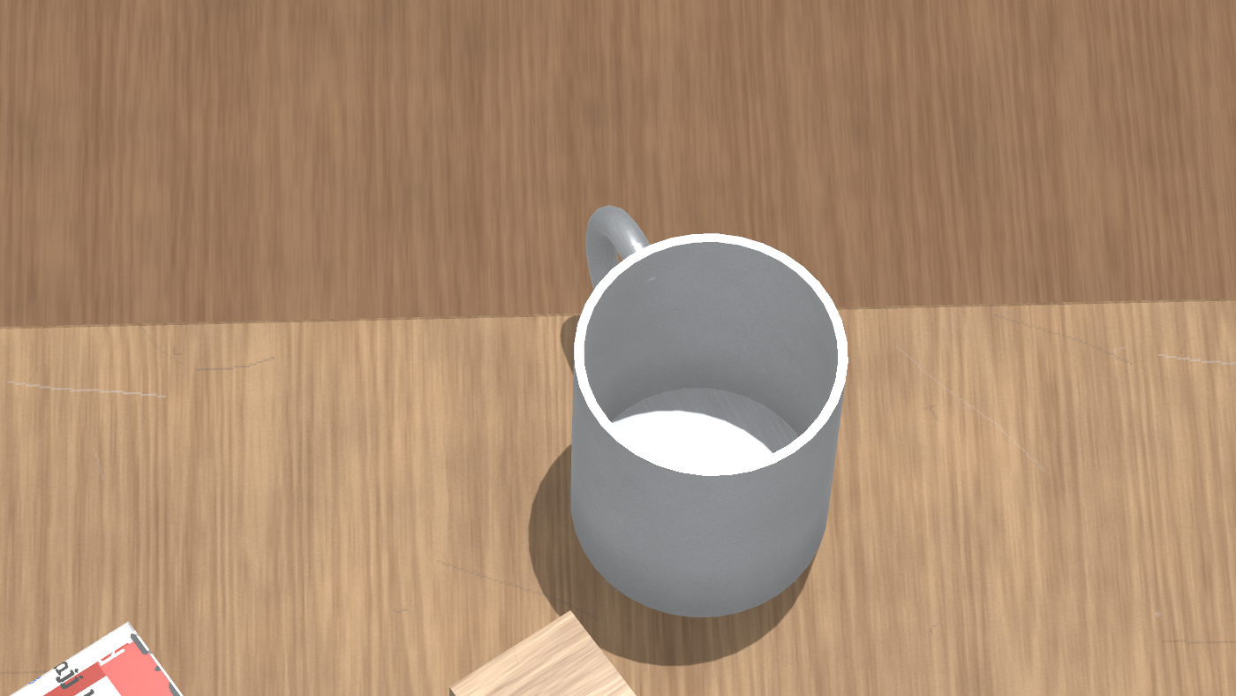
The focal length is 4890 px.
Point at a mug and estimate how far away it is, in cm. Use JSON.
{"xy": [702, 396], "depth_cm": 160.7}
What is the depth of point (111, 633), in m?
1.36
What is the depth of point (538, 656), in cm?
151.6
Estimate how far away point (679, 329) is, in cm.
157.1
